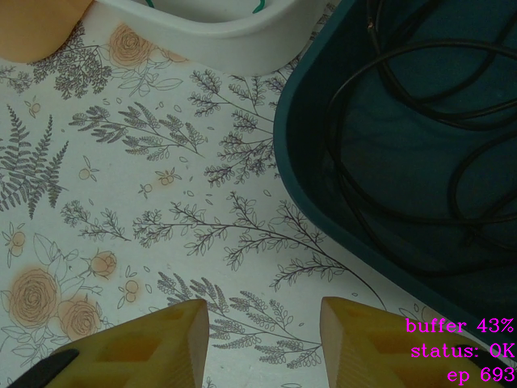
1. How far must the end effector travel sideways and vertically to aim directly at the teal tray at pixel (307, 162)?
Just 24 millimeters to the right and 16 millimeters up.
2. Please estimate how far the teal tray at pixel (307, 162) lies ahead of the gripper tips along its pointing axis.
Still 89 millimeters.
